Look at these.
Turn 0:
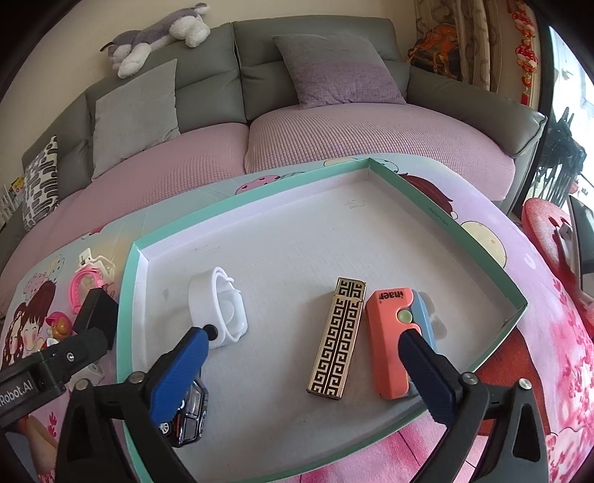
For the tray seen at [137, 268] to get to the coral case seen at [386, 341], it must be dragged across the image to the right.
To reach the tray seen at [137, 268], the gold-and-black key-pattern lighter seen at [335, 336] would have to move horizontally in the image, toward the left.
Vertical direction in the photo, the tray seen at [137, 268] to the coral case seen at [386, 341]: down.
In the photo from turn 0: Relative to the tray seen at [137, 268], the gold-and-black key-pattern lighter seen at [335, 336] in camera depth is closer.
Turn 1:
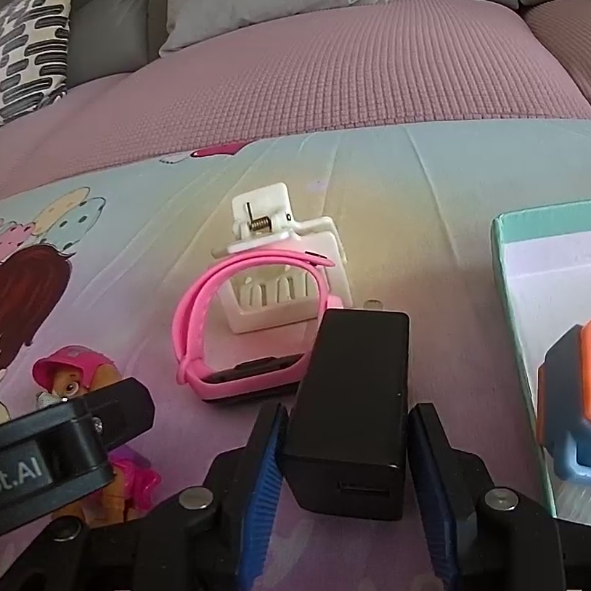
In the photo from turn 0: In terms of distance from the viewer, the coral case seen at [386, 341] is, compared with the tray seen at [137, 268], closer.
